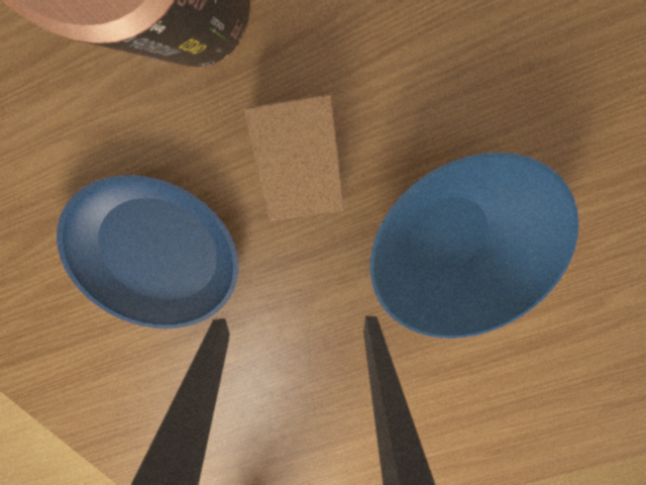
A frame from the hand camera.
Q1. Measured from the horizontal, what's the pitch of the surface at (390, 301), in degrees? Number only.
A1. 57

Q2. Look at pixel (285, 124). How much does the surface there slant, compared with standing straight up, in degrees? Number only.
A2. 90

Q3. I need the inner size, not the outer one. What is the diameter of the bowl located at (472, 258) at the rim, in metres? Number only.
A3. 0.140

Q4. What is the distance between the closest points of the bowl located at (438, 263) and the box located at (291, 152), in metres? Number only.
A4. 0.027

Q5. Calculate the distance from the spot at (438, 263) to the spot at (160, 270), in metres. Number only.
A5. 0.233

